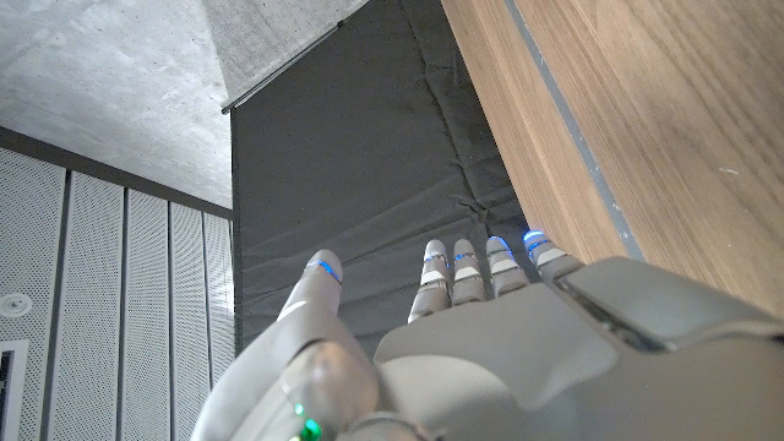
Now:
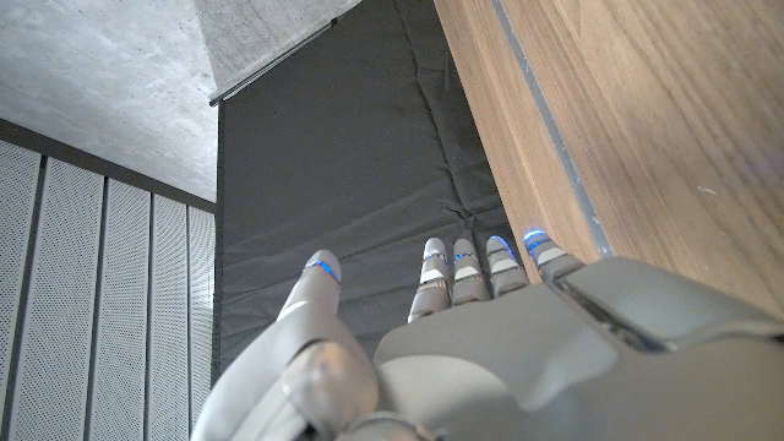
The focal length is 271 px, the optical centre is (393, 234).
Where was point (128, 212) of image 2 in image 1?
[147, 221]
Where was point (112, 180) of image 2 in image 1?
[131, 191]
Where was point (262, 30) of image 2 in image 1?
[271, 36]
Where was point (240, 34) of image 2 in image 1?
[250, 42]
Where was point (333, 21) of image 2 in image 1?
[340, 24]
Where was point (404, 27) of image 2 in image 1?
[411, 26]
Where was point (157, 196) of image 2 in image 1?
[174, 204]
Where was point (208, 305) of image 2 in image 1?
[227, 307]
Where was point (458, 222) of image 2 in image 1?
[471, 216]
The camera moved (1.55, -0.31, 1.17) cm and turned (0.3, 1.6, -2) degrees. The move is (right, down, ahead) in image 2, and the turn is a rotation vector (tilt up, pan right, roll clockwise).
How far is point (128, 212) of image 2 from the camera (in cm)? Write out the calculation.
Match in image 1: (147, 221)
Lens distortion: small
Corrected for the turn = (147, 221) rotated by (-0.3, -1.6, 2) degrees = (134, 213)
Parallax in x = 134 − 128 = 6 px, too small to triangulate
Estimated depth ≈ 133.1 cm
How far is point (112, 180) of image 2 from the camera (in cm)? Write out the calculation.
Match in image 1: (131, 191)
Lens distortion: small
Corrected for the turn = (131, 191) rotated by (-0.3, -1.6, 2) degrees = (118, 182)
Parallax in x = 118 − 112 = 6 px, too small to triangulate
Estimated depth ≈ 129.8 cm
